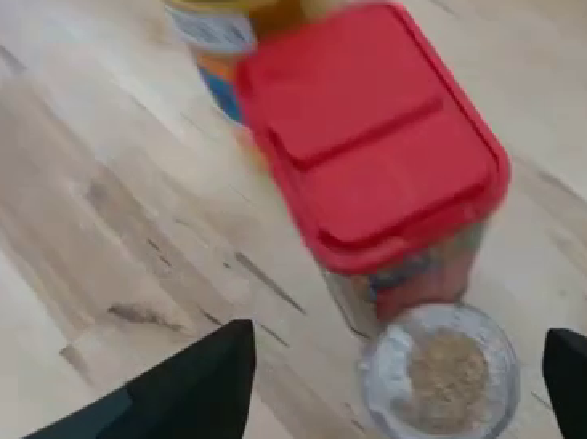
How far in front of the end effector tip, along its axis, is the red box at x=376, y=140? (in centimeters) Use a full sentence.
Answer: In the gripper's forward direction, the gap from the tips to the red box at x=376, y=140 measures 2.1 cm.
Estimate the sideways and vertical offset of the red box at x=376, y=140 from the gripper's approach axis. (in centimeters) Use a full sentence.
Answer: To center the red box at x=376, y=140 on the tool axis, the gripper moves 0.6 cm left and 4.0 cm up.
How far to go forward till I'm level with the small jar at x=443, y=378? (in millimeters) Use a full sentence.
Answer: Along the tool axis, the small jar at x=443, y=378 sits beyond the tool tip by 5 mm.
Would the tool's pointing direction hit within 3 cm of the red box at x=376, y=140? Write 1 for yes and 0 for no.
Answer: 0
